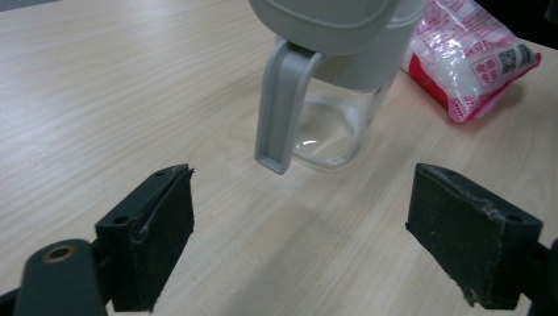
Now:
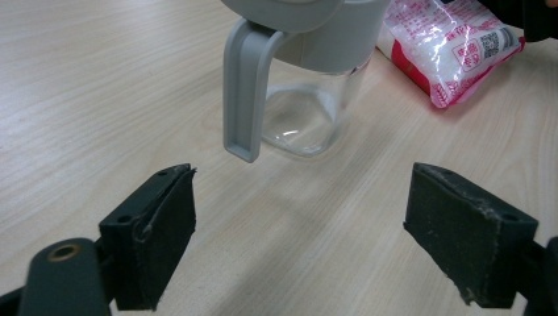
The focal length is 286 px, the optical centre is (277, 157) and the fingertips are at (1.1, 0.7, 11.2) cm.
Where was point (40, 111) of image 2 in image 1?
[73, 118]
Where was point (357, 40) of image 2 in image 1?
[387, 61]
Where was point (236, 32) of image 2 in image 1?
[277, 52]
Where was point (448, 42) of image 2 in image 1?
[467, 57]
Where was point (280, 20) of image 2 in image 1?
[321, 42]
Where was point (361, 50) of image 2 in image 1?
[389, 70]
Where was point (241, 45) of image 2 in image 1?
[280, 64]
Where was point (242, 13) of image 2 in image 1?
[282, 34]
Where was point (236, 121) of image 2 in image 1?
[269, 135]
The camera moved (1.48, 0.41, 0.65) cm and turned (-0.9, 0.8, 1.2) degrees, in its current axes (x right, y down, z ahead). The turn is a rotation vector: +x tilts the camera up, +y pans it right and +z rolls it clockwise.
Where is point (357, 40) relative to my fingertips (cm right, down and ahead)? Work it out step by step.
Match in image 1: (387, 61)
Lens distortion: small
Without the rotation = (387, 61) rotated by (0.9, -0.8, -1.2) degrees = (381, 54)
Parallax in x = 381 - 357 = 24 px
Pixels from centre = 381 - 277 = 104 px
Depth = (focal length * move right - pixels from centre * move ahead) / parallax = (286 * 1.48 - 104 * 0.65) / 24 = (423.28 - 67.6) / 24 = 355.68 / 24 = 14.8 cm
Right of the camera = (x - centre x) * depth / focal length = (357 - 277) * 14.8 / 286 = 4.1 cm
Down from the camera = (y - centre y) * depth / focal length = (40 - 157) * 14.8 / 286 = -6.1 cm
From the fingertips = (right, down, depth) - fingertips = (4.1, -6.1, 14.8) - (1.1, 0.7, 11.2) = (3.0, -6.8, 3.6) cm
Between the fingers? no
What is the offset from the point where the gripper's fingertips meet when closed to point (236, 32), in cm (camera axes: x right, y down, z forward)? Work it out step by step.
Match in image 1: (277, 52)
Lens distortion: small
Without the rotation = (277, 52) rotated by (0.9, -0.8, -1.2) degrees = (271, 47)
Parallax in x = 271 - 236 = 35 px
Pixels from centre = 271 - 277 = -6 px
Depth = (focal length * move right - pixels from centre * move ahead) / parallax = (286 * 1.48 - (-6) * 0.65) / 35 = (423.28 - (-3.9)) / 35 = 427.18 / 35 = 12.2 cm
Right of the camera = (x - centre x) * depth / focal length = (236 - 277) * 12.2 / 286 = -1.7 cm
Down from the camera = (y - centre y) * depth / focal length = (32 - 157) * 12.2 / 286 = -5.3 cm
From the fingertips = (right, down, depth) - fingertips = (-1.7, -5.3, 12.2) - (1.1, 0.7, 11.2) = (-2.8, -6.0, 1.0) cm
Between the fingers? no
